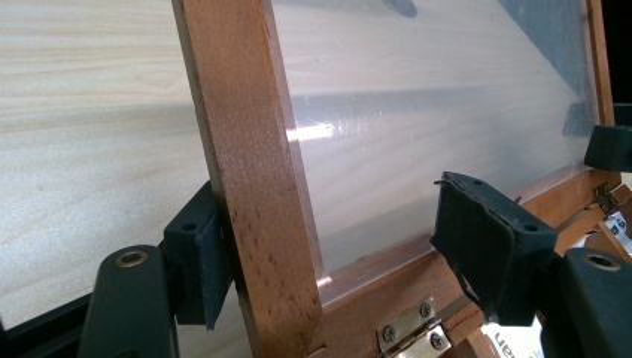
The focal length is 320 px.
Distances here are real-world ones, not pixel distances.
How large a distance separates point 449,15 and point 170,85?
1.101ft

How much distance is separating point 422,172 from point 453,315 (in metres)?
0.121

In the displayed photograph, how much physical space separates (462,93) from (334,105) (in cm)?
15.1

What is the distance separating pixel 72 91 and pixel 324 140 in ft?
0.390

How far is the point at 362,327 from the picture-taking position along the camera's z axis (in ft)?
0.262

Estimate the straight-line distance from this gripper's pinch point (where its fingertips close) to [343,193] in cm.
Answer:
5.9

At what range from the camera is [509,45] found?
1.328 ft

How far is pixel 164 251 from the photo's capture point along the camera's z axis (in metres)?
0.067

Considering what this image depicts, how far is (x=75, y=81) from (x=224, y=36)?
0.110 m

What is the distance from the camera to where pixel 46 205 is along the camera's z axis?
0.368ft

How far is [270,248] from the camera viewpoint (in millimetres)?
71

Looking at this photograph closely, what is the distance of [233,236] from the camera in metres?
0.069

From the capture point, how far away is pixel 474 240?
0.082 metres

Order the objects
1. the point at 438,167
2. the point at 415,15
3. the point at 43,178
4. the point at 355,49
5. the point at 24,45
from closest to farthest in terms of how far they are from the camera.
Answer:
the point at 43,178
the point at 24,45
the point at 438,167
the point at 355,49
the point at 415,15

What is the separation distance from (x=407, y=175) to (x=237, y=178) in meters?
0.152

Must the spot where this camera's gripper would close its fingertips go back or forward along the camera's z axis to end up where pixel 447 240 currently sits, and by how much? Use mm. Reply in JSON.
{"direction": "back", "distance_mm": 18}

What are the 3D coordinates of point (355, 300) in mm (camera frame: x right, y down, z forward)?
(10, 31, 81)

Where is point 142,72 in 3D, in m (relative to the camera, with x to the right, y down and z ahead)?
(-0.083, -0.051, 0.154)

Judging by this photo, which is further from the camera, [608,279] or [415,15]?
[415,15]

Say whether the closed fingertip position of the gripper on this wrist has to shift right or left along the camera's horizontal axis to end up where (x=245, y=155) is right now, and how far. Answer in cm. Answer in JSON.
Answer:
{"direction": "left", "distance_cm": 2.5}

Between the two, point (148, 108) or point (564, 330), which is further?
point (148, 108)

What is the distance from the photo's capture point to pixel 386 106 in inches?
8.90

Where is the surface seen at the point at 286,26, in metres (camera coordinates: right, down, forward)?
(-0.019, -0.105, 0.221)

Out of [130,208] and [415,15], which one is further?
[415,15]

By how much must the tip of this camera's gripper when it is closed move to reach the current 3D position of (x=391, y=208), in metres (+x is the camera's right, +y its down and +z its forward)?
(0.032, 0.010, 0.068)

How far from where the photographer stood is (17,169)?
113 millimetres

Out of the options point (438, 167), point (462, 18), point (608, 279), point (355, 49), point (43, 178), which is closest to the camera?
point (608, 279)
